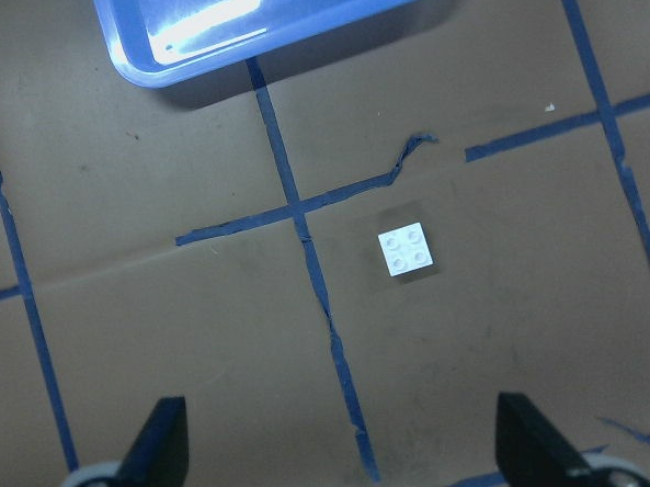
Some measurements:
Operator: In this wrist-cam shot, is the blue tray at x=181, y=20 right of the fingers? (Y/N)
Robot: N.
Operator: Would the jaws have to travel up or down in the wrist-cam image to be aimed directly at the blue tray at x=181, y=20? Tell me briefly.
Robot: Up, in the camera frame.
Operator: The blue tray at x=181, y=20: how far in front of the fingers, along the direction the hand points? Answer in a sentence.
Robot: It's 274 millimeters.
